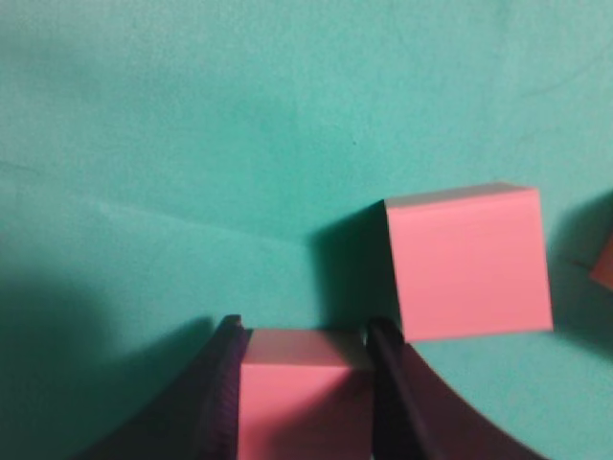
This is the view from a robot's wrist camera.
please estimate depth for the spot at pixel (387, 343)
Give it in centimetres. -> ~10.1 centimetres
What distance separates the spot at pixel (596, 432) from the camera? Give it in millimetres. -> ~131 millimetres
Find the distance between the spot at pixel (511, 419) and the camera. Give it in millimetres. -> ~134 millimetres
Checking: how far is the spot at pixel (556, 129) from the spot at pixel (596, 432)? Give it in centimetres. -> ~8.4 centimetres
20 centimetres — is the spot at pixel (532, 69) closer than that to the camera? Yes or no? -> yes
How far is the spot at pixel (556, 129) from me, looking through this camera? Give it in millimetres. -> ~122 millimetres
